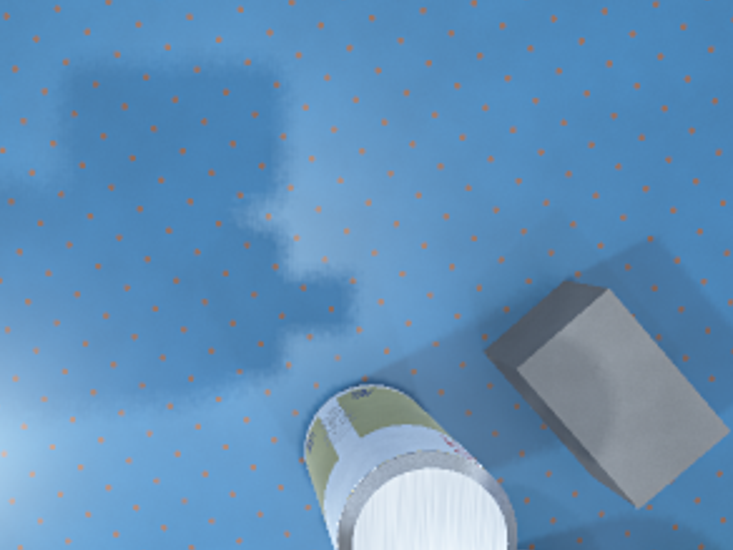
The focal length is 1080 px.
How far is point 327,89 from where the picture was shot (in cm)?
43.3

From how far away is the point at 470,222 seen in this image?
0.443 meters

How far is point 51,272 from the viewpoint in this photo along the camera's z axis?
422 mm

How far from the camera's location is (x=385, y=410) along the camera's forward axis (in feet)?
1.243
